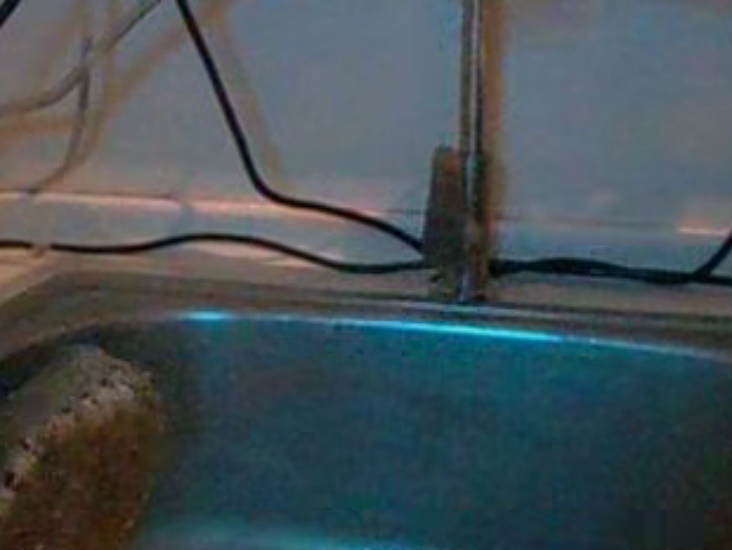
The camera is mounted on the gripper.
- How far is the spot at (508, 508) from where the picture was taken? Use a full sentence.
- The spot at (508, 508) sits 53.9 centimetres from the camera.
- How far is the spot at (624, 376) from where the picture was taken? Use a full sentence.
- The spot at (624, 376) sits 50.9 centimetres from the camera.
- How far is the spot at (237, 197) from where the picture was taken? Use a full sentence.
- The spot at (237, 197) sits 63.8 centimetres from the camera.
